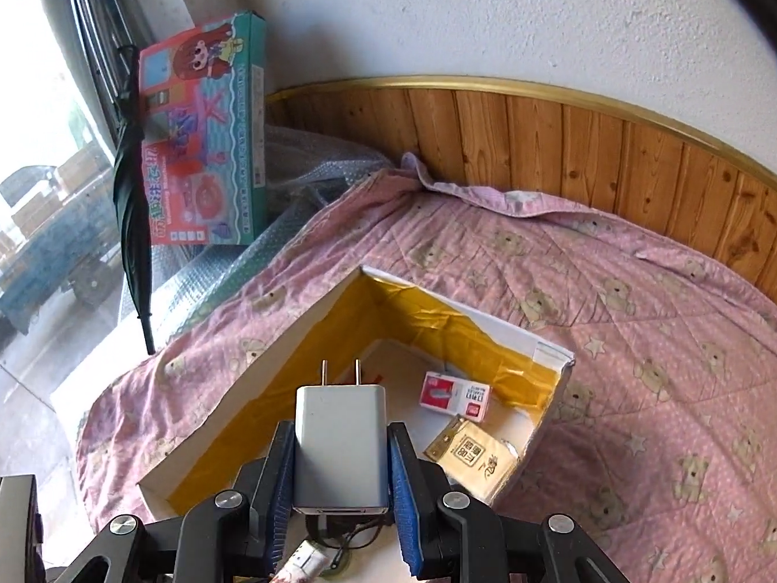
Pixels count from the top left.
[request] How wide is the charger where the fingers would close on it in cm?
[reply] 2.9 cm
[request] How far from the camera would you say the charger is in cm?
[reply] 11.4 cm
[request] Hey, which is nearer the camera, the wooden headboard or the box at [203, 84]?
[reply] The wooden headboard
